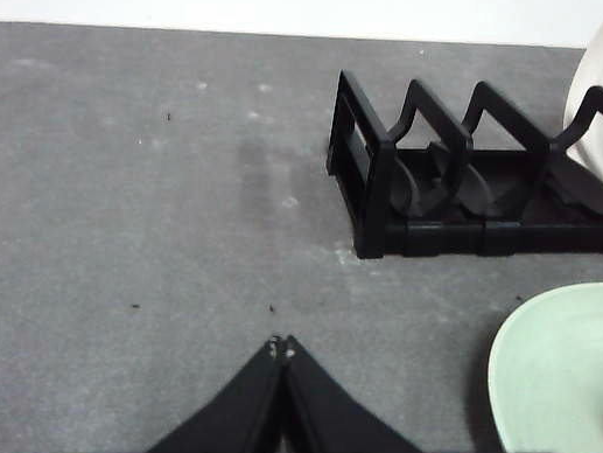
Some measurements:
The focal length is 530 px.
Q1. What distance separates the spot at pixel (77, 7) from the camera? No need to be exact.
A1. about 67 cm

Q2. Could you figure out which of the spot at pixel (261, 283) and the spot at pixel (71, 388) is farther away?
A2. the spot at pixel (261, 283)

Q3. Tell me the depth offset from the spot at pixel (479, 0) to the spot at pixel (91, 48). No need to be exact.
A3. about -13 cm

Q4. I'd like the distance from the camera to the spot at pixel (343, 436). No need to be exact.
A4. about 8 cm

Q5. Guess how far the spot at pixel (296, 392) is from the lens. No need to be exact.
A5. about 10 cm

